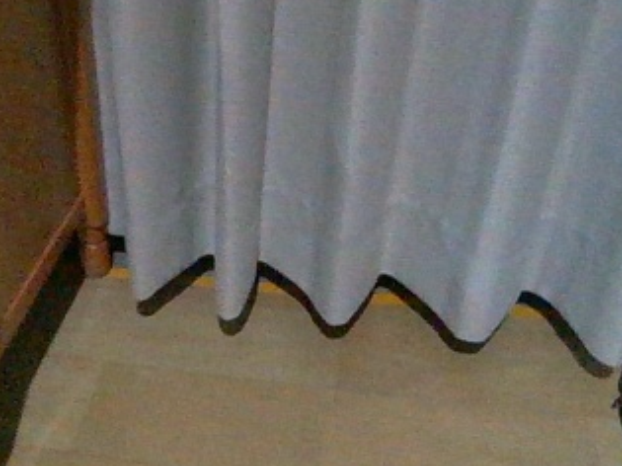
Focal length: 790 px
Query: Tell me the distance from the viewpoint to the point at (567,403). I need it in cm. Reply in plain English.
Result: 87.7 cm, roughly.
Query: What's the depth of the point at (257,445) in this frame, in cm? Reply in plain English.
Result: Its depth is about 79.7 cm.
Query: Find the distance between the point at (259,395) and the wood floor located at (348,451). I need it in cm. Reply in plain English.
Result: Best guess: 11.6 cm.
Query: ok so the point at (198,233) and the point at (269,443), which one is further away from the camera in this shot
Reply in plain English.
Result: The point at (198,233) is deeper.
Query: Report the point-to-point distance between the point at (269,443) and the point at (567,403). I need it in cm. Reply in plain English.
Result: I get 32.6 cm.
